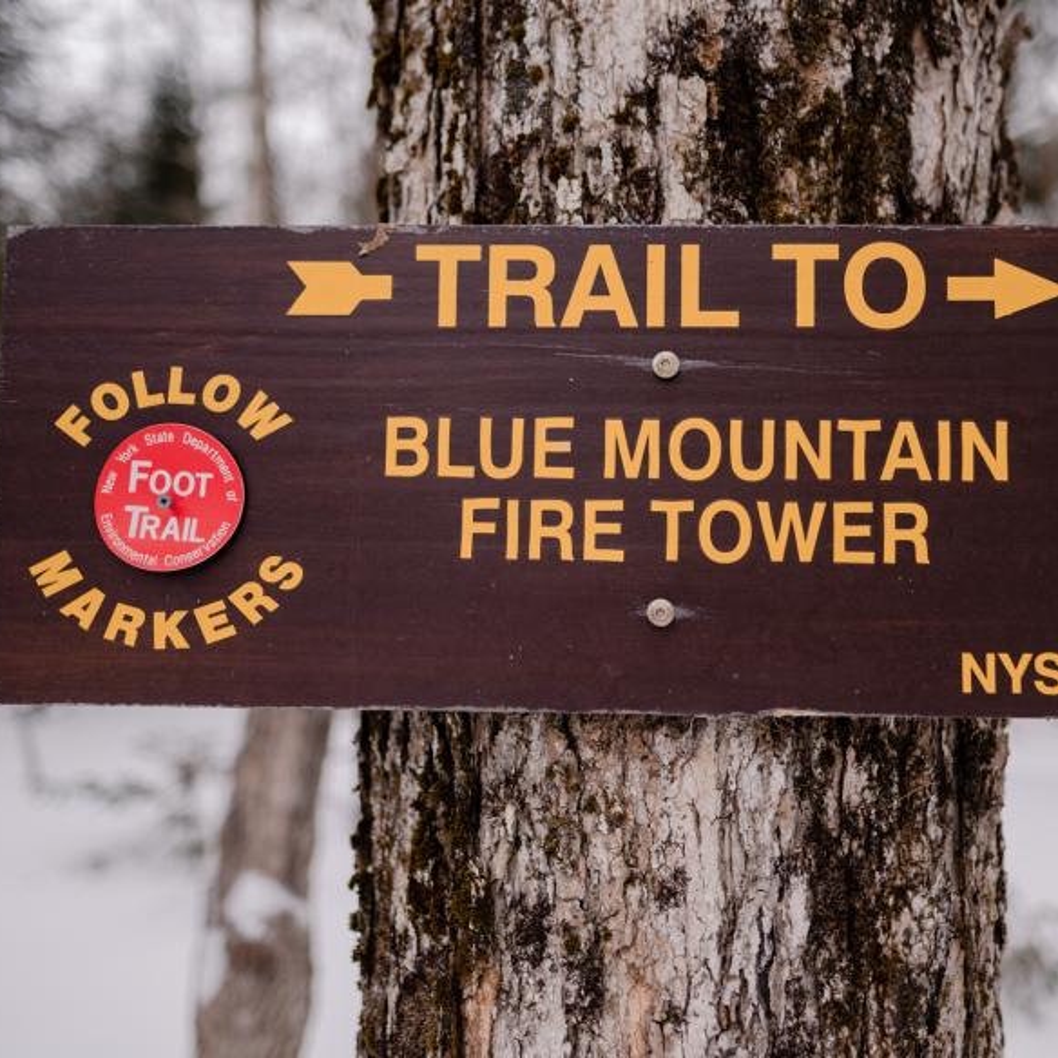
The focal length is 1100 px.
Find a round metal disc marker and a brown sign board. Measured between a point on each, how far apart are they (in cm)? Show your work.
Round metal disc marker: at (169, 497), depth ≈ 53.2 cm
Brown sign board: at (647, 471), depth ≈ 51.5 cm
Difference in the image plane ≈ 23.1 cm
Depth difference = 53.2 - 51.5 = 1.7 cm
Distance = √(difference in the image plane² + depth difference²) = √(23.1² + 1.7²) = 23.2 cm
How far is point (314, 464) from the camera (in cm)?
52.9
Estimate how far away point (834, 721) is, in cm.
51.2
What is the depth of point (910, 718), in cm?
51.7
